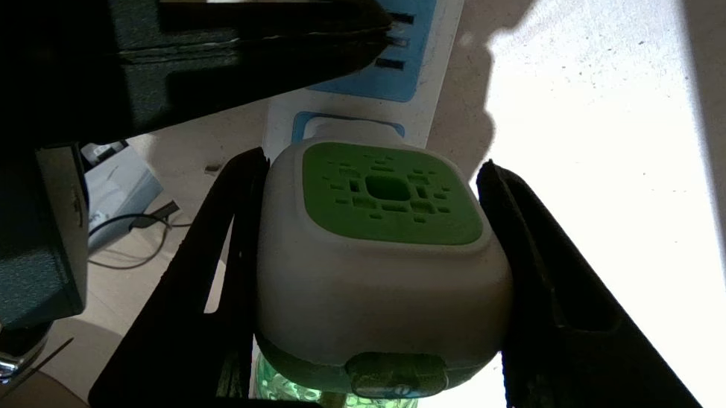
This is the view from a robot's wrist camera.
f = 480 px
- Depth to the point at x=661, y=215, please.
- 8.4 in
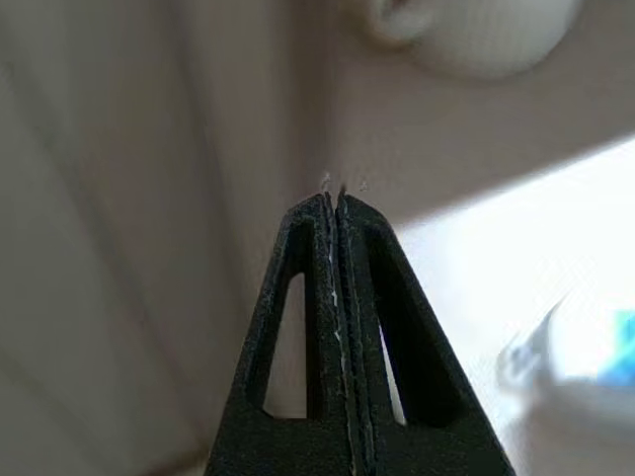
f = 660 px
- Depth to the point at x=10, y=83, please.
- 14.4 in
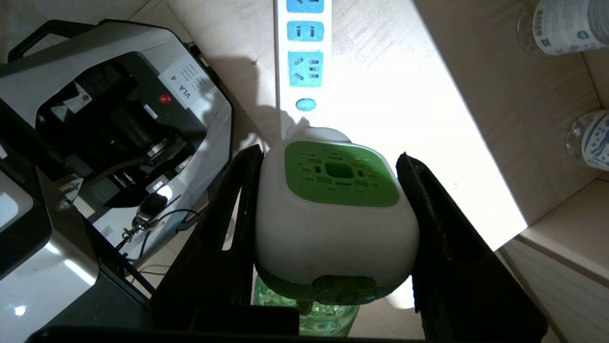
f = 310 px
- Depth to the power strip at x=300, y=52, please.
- 11.6 in
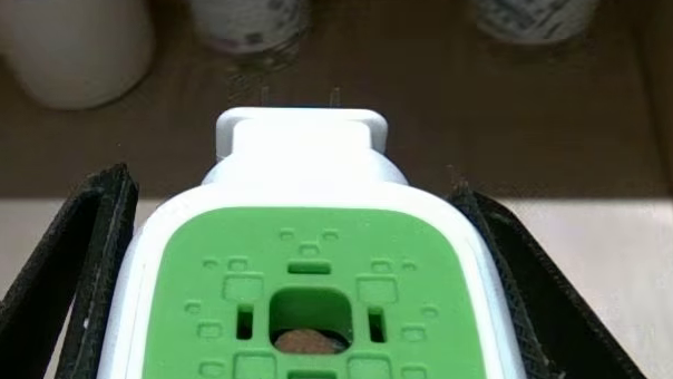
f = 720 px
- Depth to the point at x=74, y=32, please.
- 15.1 in
